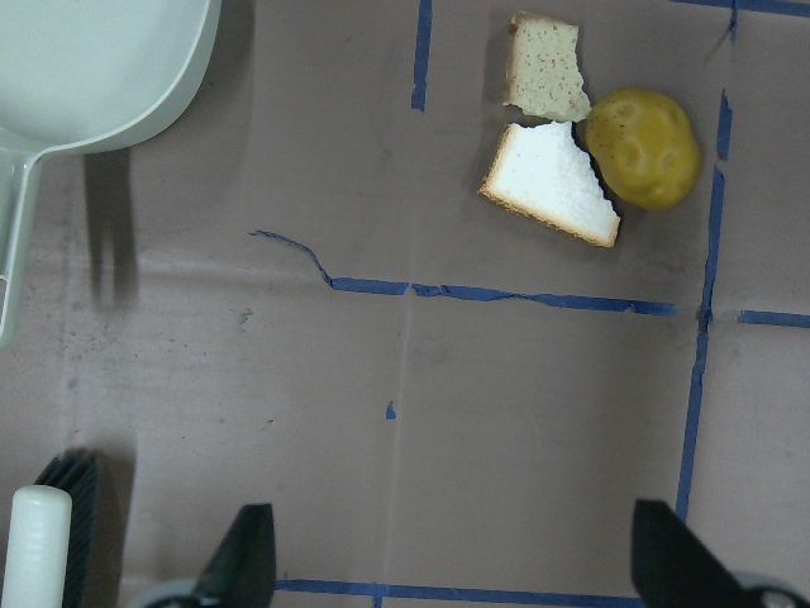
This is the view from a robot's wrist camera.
- the dustpan at (99,75) horizontal side vs hand: Left
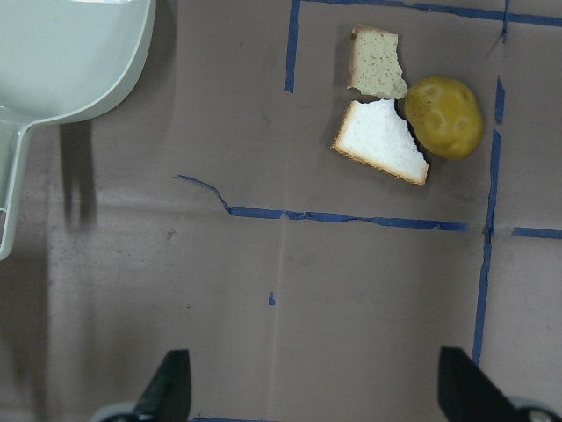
- the white bread slice at (373,136) horizontal side vs hand: Right
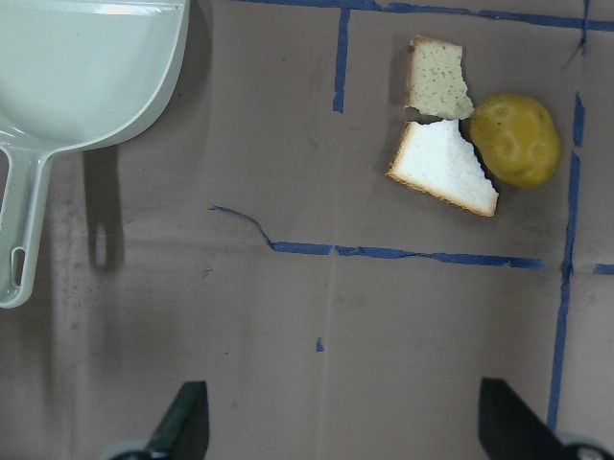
- the dustpan at (90,66) horizontal side vs hand: Left
